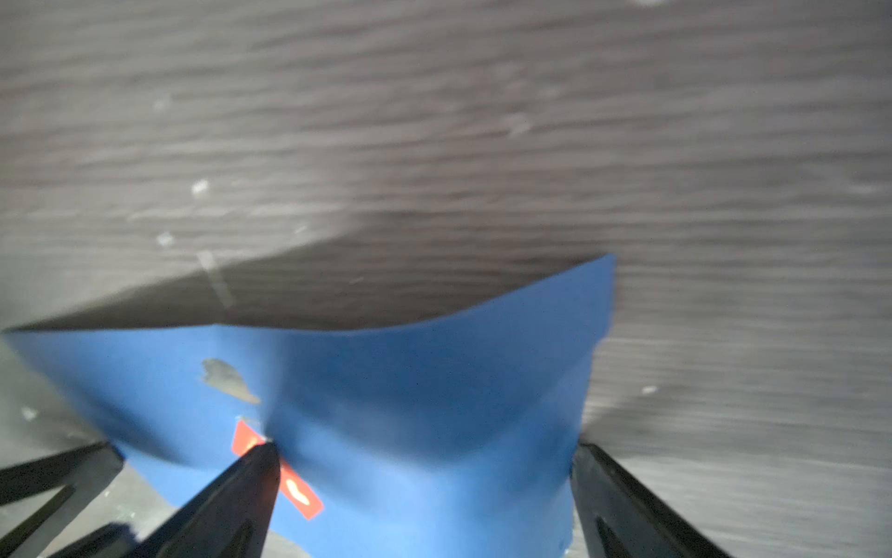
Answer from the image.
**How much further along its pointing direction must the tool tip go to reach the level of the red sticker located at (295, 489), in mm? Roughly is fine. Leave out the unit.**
9

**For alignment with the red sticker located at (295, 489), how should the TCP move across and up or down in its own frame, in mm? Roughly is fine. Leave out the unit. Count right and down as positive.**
(-52, 29)

